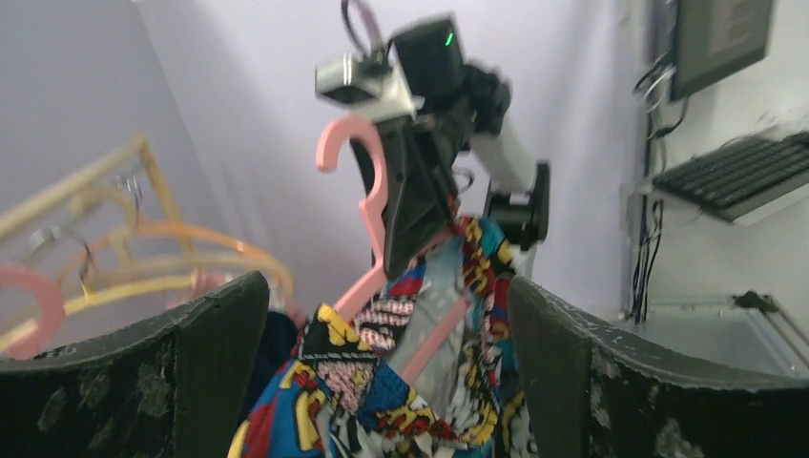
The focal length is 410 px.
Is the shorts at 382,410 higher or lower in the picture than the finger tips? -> lower
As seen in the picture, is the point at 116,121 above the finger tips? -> yes
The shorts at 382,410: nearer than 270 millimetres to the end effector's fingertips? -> yes
